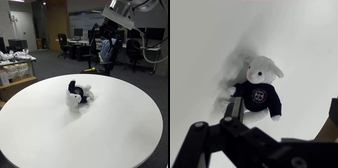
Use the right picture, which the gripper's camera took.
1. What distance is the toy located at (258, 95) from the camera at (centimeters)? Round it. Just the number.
58
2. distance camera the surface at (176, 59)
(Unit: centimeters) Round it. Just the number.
51
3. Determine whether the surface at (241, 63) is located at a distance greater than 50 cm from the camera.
Yes
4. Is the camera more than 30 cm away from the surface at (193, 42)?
Yes
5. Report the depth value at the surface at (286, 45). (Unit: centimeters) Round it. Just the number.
66
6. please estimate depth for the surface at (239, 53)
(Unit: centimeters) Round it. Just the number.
59
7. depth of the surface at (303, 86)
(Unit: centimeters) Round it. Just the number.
79
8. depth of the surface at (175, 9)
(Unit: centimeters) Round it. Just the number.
46
